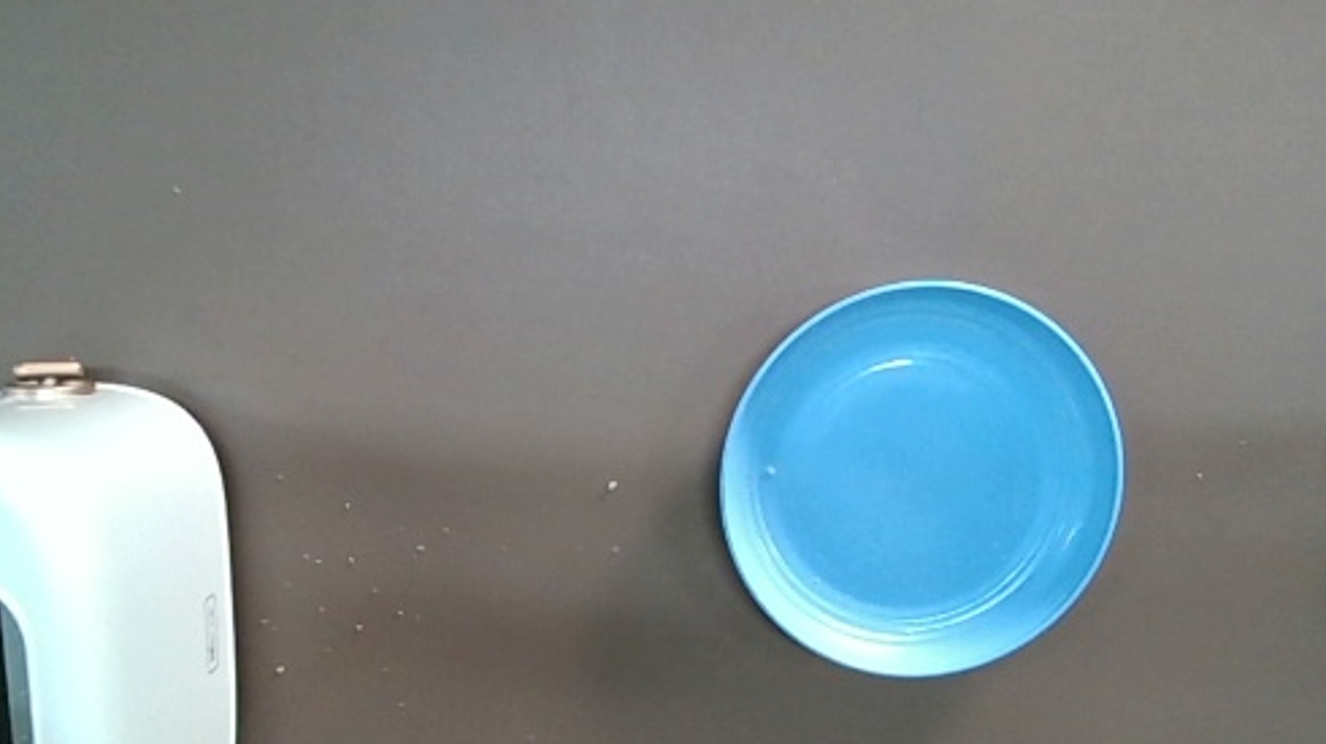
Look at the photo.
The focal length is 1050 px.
Measured across, the blue plate at 921,466 comes to 8 inches.
Measured from the camera, the blue plate at 921,466 is 21 inches away.
